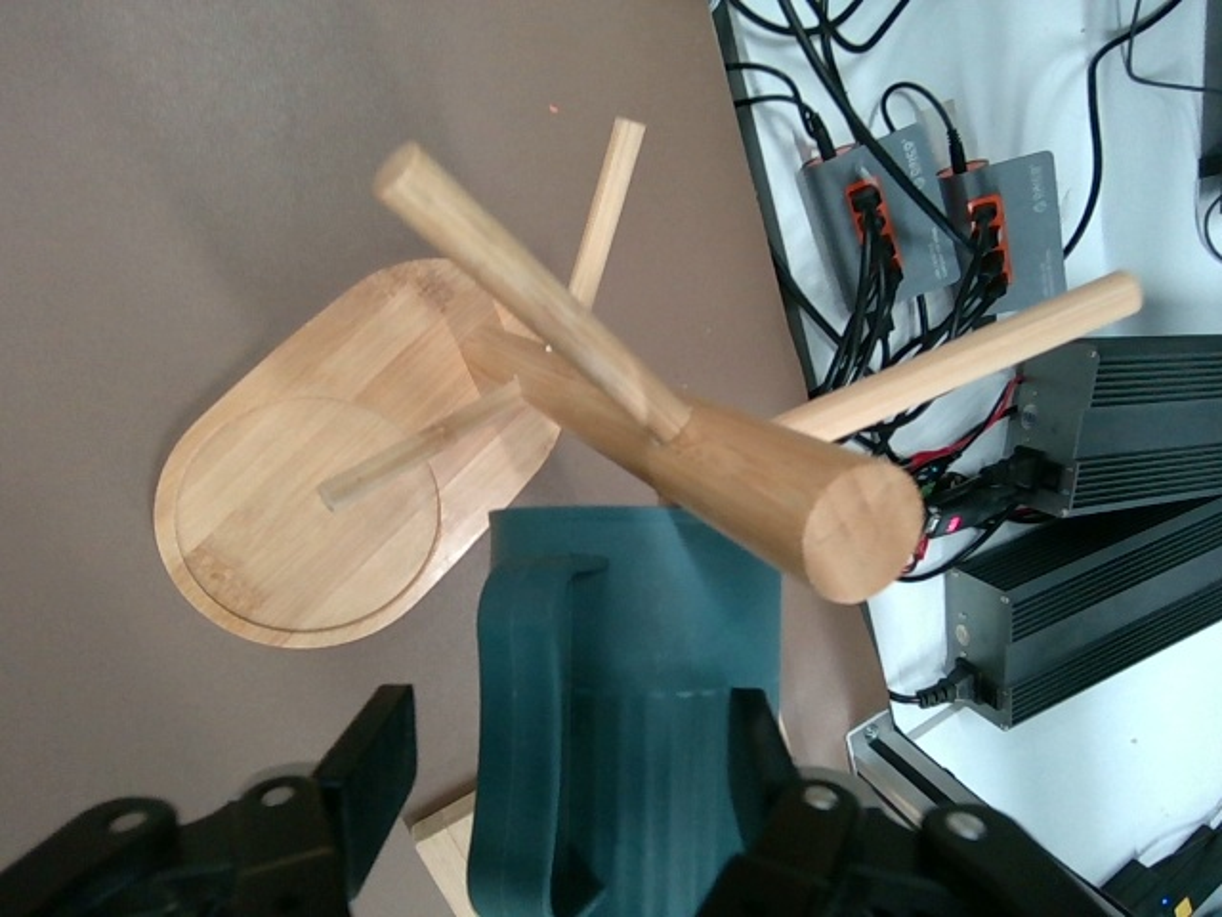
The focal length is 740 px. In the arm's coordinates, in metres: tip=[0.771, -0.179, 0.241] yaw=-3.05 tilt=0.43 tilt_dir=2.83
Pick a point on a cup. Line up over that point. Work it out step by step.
Cup: at (638, 631)
Spot straight below the gripper: (570, 746)
Offset right in the image ≈ 0.016 m
Offset up in the image ≈ 0.027 m
Image right, in the arm's axes = (cos(yaw), sin(yaw)) = (cos(-3.05), sin(-3.05)) = (-0.996, -0.091)
Image up, in the arm's axes = (-sin(yaw), cos(yaw)) = (0.091, -0.996)
Move = offset right × image right + offset up × image up = 0.016 × (-0.996, -0.091) + 0.027 × (0.091, -0.996) = (-0.013, -0.028) m
Goal = tip + move = (0.771, -0.179) + (-0.013, -0.028) = (0.758, -0.207) m
Length of the move = √((-0.013)² + (-0.028)²) = 0.031 m
Already lined up (within 0.02 m)? 0.031 ≥ 0.02, so no
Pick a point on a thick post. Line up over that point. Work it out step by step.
Thick post: at (762, 478)
Spot straight below the gripper: (570, 746)
Offset right in the image ≈ 0.028 m
Offset up in the image ≈ 0.066 m
Image right, in the arm's axes = (cos(yaw), sin(yaw)) = (cos(-3.05), sin(-3.05)) = (-0.996, -0.091)
Image up, in the arm's axes = (-sin(yaw), cos(yaw)) = (0.091, -0.996)
Move = offset right × image right + offset up × image up = 0.028 × (-0.996, -0.091) + 0.066 × (0.091, -0.996) = (-0.022, -0.068) m
Goal = tip + move = (0.771, -0.179) + (-0.022, -0.068) = (0.749, -0.247) m
Length of the move = √((-0.022)² + (-0.068)²) = 0.071 m
Already lined up (within 0.02 m)? 0.071 ≥ 0.02, so no
